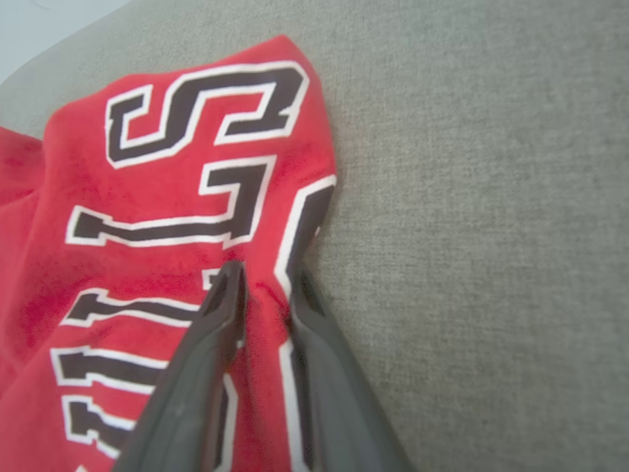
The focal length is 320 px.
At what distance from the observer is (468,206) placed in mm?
89

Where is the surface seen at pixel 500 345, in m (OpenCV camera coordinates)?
(0.041, 0.024, 0.077)

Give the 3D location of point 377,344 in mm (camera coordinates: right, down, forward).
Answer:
(16, 27, 84)

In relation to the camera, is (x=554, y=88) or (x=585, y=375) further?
(x=554, y=88)

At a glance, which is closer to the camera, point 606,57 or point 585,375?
point 585,375

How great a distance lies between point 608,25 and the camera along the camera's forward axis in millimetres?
96

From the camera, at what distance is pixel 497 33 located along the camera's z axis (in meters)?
0.106

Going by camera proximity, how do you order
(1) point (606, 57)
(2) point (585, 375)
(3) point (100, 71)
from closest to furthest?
(2) point (585, 375) < (1) point (606, 57) < (3) point (100, 71)

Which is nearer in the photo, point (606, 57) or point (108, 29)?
point (606, 57)

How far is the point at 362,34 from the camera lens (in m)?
0.125

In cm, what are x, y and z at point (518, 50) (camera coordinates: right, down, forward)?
(6.1, -5.6, 10.2)

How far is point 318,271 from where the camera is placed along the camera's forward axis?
95 millimetres

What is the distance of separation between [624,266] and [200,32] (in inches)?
7.67

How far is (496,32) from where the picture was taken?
0.349 ft

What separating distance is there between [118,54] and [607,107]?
24.6 cm

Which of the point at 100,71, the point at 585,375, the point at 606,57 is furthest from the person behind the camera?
the point at 100,71

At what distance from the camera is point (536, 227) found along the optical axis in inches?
3.26

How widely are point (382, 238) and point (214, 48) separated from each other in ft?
0.431

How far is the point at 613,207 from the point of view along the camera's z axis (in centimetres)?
7.9

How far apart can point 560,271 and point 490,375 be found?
0.028m

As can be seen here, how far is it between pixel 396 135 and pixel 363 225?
1.22 inches

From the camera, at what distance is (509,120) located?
0.094 meters
